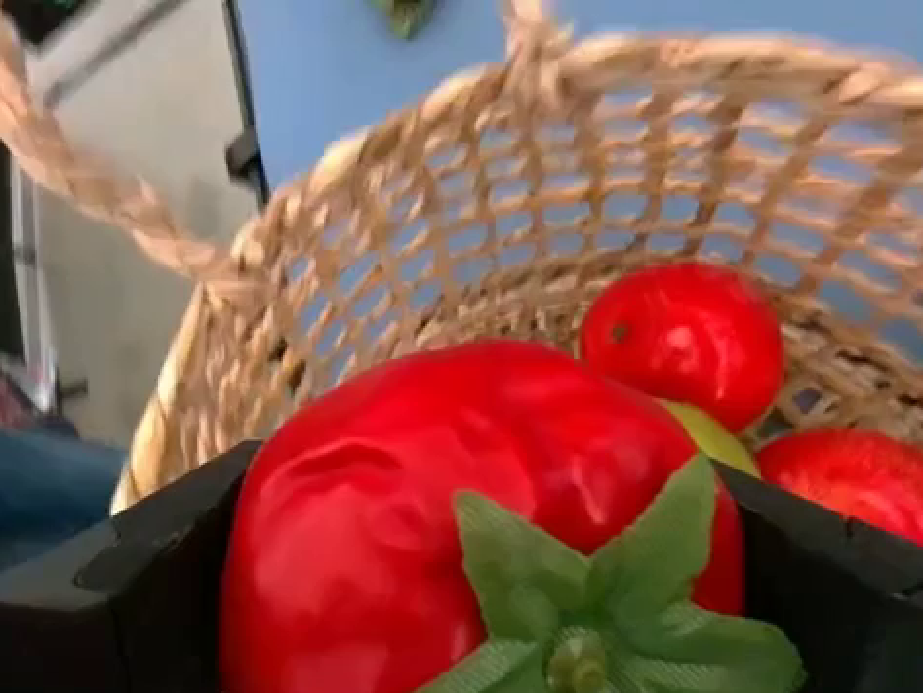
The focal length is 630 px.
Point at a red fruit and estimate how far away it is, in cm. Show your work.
Location: (680, 325)
Endpoints: (604, 293), (780, 372)
Size in pixels = sqrt((780 - 604)^2 + (372 - 293)^2) = 193 px
Real size ≈ 7.6 cm
Depth = focal length * real size / size in pixels = 630 * 7.6 / 193 = 24.8 cm
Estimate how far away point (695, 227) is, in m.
0.273
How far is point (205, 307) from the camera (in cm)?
19.3
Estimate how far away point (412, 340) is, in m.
0.340
